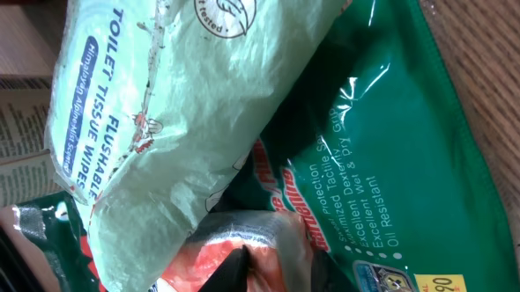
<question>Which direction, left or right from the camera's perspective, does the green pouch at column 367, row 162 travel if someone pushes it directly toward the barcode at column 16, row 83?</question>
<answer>Left</answer>
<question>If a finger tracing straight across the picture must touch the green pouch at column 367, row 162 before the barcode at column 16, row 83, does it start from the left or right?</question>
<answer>Right</answer>
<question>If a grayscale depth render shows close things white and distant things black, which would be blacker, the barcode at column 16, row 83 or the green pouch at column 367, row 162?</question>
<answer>The barcode</answer>
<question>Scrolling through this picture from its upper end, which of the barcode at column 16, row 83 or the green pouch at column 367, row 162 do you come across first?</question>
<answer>The barcode</answer>
